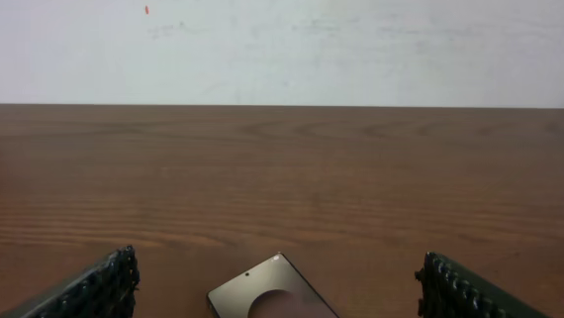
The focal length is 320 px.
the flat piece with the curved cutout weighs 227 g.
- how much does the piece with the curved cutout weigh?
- it weighs 227 g.
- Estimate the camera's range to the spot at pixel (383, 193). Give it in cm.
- 39.2 centimeters.
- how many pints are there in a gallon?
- 8 pints
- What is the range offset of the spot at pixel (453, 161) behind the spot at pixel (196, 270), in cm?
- 16.6 centimeters.
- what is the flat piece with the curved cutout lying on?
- a brown wooden surface
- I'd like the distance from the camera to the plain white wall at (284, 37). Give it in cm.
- 55.0 centimeters.
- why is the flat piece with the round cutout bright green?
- it's not green, it's silvery
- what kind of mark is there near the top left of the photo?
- there's a small red mark on the white background.
